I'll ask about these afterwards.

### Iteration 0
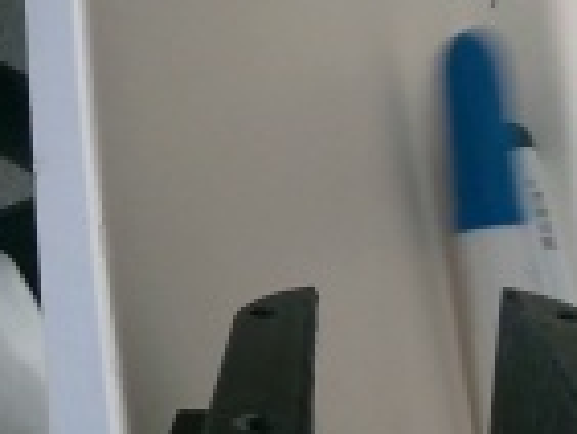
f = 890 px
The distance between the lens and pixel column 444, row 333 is 0.205 m.
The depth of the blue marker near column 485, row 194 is 0.212 m.
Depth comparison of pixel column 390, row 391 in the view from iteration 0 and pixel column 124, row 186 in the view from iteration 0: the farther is pixel column 390, row 391 in the view from iteration 0.
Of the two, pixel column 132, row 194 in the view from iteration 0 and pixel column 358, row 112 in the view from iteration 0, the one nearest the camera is pixel column 132, row 194 in the view from iteration 0.

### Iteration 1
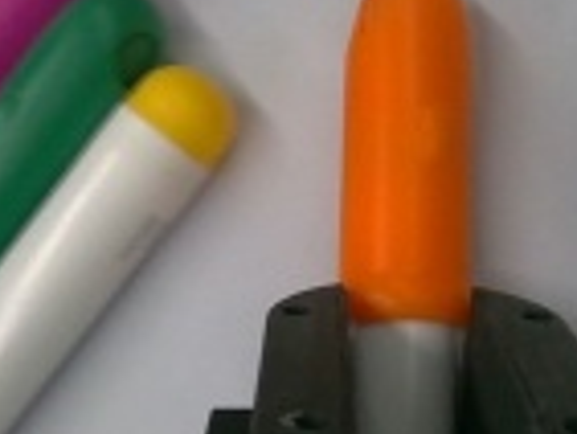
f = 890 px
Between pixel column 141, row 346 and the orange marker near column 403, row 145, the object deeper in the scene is pixel column 141, row 346.
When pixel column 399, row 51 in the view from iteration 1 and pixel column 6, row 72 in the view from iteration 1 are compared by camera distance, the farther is pixel column 6, row 72 in the view from iteration 1.
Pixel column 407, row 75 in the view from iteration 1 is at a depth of 0.094 m.
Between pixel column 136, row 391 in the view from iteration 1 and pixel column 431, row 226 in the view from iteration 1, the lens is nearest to pixel column 431, row 226 in the view from iteration 1.
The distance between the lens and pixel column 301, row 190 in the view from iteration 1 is 0.126 m.
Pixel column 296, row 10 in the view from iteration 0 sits 0.170 m from the camera.
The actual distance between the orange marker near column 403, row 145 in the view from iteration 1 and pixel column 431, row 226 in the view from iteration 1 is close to 0.009 m.
